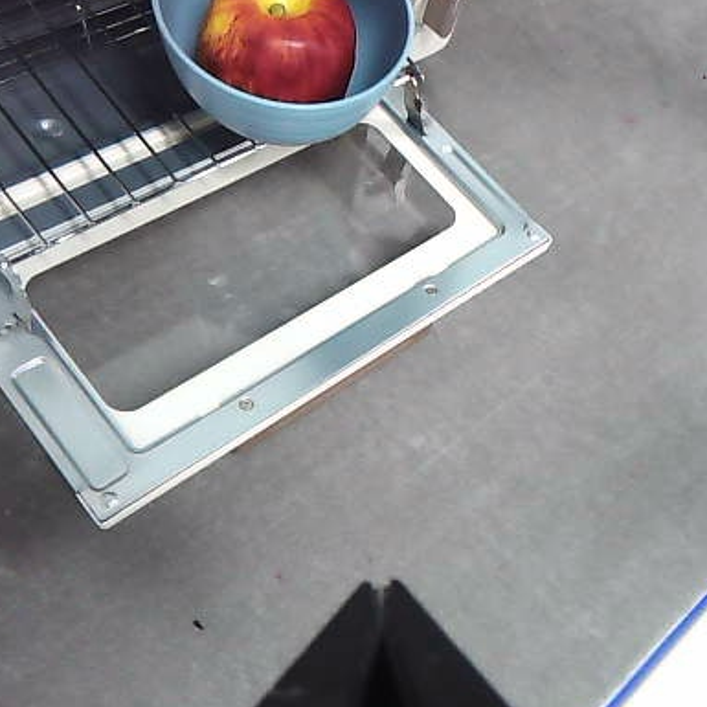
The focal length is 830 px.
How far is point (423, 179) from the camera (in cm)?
54.1
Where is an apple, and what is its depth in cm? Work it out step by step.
Position in the image: (278, 39)
Edges: (207, 13), (355, 50)
Size in the image = √((355 − 207)² + (50 − 13)²) = 153 px
Real size ≈ 7.5 cm
Depth = focal length × real size ÷ size in the image = 830 × 7.5 ÷ 153 = 40.7 cm
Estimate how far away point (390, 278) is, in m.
0.450
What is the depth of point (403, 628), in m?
0.103
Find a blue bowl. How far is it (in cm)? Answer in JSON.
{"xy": [298, 122], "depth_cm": 40.3}
